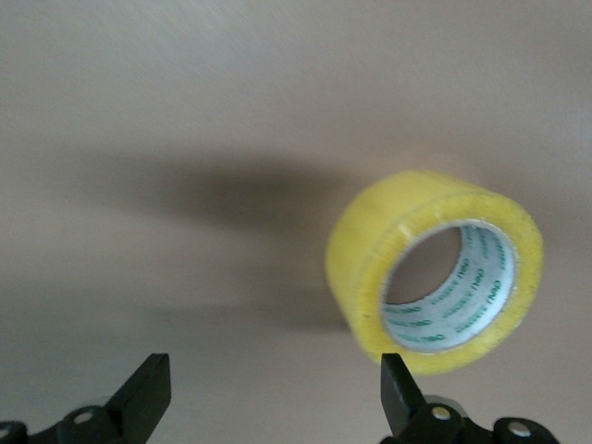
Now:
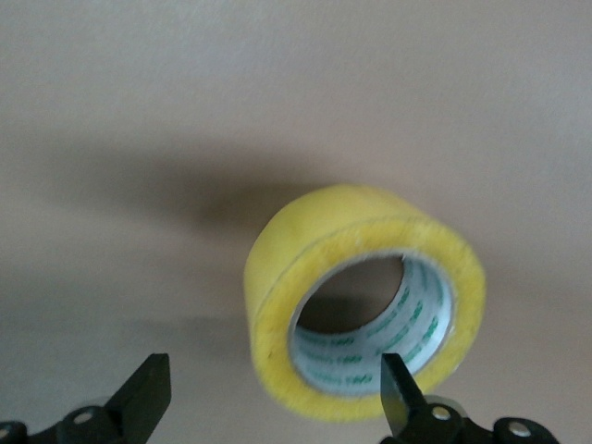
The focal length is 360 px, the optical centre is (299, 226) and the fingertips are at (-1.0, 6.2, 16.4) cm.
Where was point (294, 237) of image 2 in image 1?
[379, 215]
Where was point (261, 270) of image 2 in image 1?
[350, 247]
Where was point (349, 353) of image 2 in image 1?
[418, 318]
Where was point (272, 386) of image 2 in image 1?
[365, 343]
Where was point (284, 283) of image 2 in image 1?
[378, 254]
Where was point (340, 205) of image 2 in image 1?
[416, 186]
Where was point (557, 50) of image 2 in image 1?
out of view
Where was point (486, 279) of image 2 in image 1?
[543, 243]
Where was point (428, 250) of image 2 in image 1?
[494, 218]
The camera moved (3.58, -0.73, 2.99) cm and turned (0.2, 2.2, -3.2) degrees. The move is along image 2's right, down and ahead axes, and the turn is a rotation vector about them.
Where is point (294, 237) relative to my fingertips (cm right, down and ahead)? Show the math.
In image 1: (379, 215)
Lens distortion: small
With the camera's turn undone = (379, 215) rotated by (-0.2, -2.2, 3.2) degrees = (365, 220)
Parallax in x = 365 − 294 = 71 px
Pixels from centre = 365 − 299 = 66 px
Depth = (focal length × move right − pixels from centre × move ahead) / parallax = (360 × 3.58 − 66 × 2.99) / 71 = (1288.8 − 197.34) / 71 = 1091.46 / 71 = 15.4 cm
Right of the camera = (x − centre x) × depth / focal length = (294 − 299) × 15.4 / 360 = -0.2 cm
Down from the camera = (y − centre y) × depth / focal length = (237 − 226) × 15.4 / 360 = 0.5 cm
Offset = (right, down, depth) − fingertips = (-0.2, 0.5, 15.4) − (-1.0, 6.2, 16.4) = (0.8, -5.7, -1.0) cm
Between the fingers? no
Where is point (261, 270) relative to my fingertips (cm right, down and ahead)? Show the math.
In image 1: (350, 247)
Lens distortion: small
With the camera's turn undone = (350, 247) rotated by (-0.2, -2.2, 3.2) degrees = (335, 251)
Parallax in x = 335 − 261 = 74 px
Pixels from centre = 335 − 299 = 36 px
Depth = (focal length × move right − pixels from centre × move ahead) / parallax = (360 × 3.58 − 36 × 2.99) / 74 = (1288.8 − 107.64) / 74 = 1181.16 / 74 = 16.0 cm
Right of the camera = (x − centre x) × depth / focal length = (261 − 299) × 16.0 / 360 = -1.7 cm
Down from the camera = (y − centre y) × depth / focal length = (270 − 226) × 16.0 / 360 = 2.0 cm
Offset = (right, down, depth) − fingertips = (-1.7, 2.0, 16.0) − (-1.0, 6.2, 16.4) = (-0.7, -4.2, -0.4) cm
Between the fingers? no
